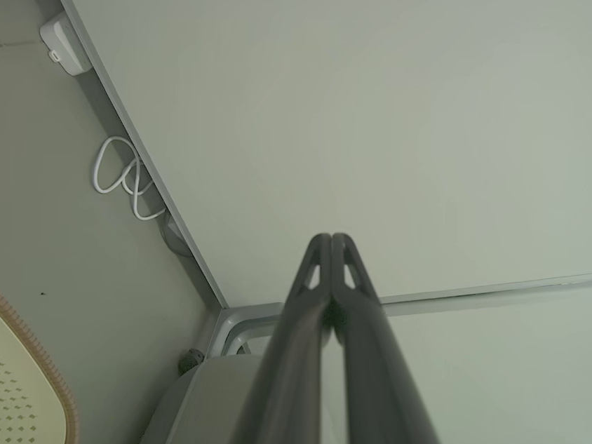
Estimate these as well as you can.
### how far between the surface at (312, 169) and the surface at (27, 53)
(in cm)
51.6 centimeters

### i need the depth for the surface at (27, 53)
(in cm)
59.7 centimeters

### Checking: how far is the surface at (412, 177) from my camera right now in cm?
67.8 centimeters

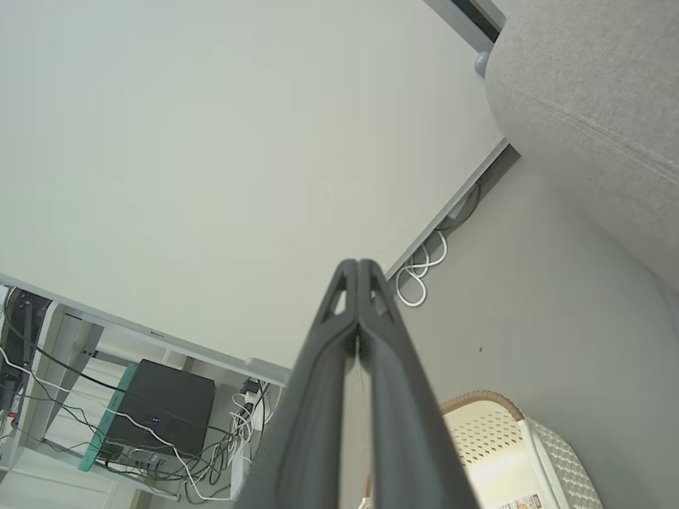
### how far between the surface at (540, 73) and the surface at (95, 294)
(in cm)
96.6 centimeters

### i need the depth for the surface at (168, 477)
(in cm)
186.2 centimeters

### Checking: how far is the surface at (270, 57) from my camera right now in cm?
59.3 centimeters

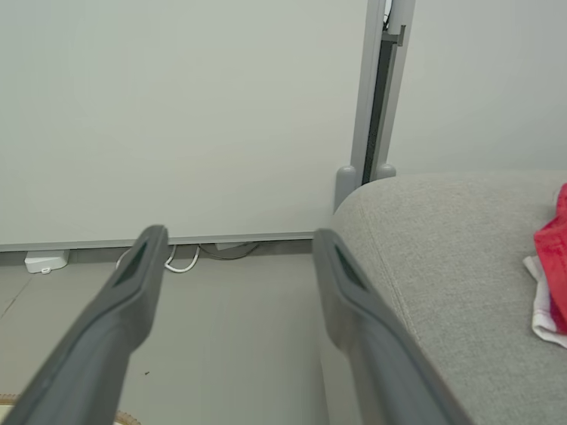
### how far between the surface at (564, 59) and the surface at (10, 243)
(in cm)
116.9 centimeters

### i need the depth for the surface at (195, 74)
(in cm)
63.5 centimeters

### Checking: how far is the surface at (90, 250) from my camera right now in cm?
89.1 centimeters

